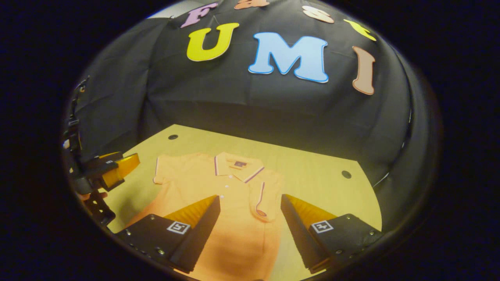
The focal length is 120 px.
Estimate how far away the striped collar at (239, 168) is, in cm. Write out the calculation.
Physical size ≈ 16.0 cm
Edges: (214, 163), (259, 172)
Apparent size = √((259 - 214)² + (172 - 163)²) = 46 px
Depth = focal length · physical size / apparent size = 120 · 16.0 / 46 = 41.7 cm
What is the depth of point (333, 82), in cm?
38.5
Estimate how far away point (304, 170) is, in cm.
43.5
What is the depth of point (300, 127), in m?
0.53
